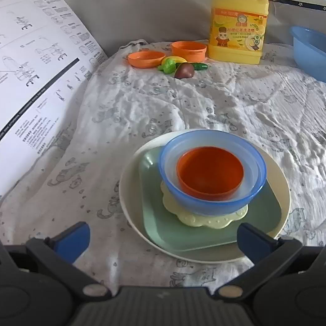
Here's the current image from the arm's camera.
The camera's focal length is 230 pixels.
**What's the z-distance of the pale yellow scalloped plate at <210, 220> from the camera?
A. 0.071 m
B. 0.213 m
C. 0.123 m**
B. 0.213 m

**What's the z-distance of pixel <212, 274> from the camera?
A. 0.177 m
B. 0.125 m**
A. 0.177 m

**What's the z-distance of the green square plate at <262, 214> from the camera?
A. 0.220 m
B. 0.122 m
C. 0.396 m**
A. 0.220 m

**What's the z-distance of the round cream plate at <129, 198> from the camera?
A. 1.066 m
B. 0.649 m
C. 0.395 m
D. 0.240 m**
D. 0.240 m

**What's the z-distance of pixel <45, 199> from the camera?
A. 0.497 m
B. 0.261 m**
B. 0.261 m

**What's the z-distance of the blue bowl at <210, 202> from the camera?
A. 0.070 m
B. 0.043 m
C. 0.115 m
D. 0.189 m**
D. 0.189 m

